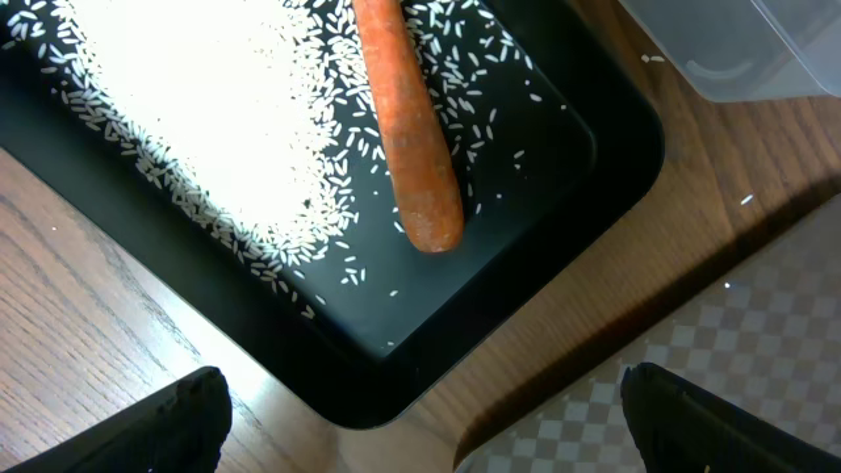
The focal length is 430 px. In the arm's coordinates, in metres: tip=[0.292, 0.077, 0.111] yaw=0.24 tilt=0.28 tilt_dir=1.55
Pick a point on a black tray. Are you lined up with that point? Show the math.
Black tray: pixel (317, 359)
Where the gripper would land: (403, 260)
Offset right in the picture ≈ -0.042 m
Offset up in the picture ≈ -0.047 m
Picture right, in the arm's axes = (cos(yaw), sin(yaw)) = (cos(0.24), sin(0.24)) = (0.971, 0.238)
Picture up, in the arm's axes = (-sin(yaw), cos(yaw)) = (-0.238, 0.971)
Move = offset right × picture right + offset up × picture up = -0.042 × (0.971, 0.238) + (-0.047) × (-0.238, 0.971) = (-0.030, -0.056) m
New position = tip + move = (0.292, 0.077) + (-0.030, -0.056) = (0.262, 0.021) m
Length of the move = √((-0.030)² + (-0.056)²) = 0.064 m
Lined up (within 0.02 m)? 0.064 ≥ 0.02, so no
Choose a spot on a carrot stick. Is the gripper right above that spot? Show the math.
Carrot stick: pixel (427, 196)
Where the gripper would land: (403, 260)
Offset right in the picture ≈ 0.009 m
Offset up in the picture ≈ 0.034 m
Picture right, in the arm's axes = (cos(yaw), sin(yaw)) = (cos(0.24), sin(0.24)) = (0.971, 0.238)
Picture up, in the arm's axes = (-sin(yaw), cos(yaw)) = (-0.238, 0.971)
Move = offset right × picture right + offset up × picture up = 0.009 × (0.971, 0.238) + 0.034 × (-0.238, 0.971) = (0.001, 0.035) m
New position = tip + move = (0.292, 0.077) + (0.001, 0.035) = (0.293, 0.112) m
Length of the move = √(0.001² + 0.035²) = 0.035 m
Lined up (within 0.02 m)? 0.035 ≥ 0.02, so no
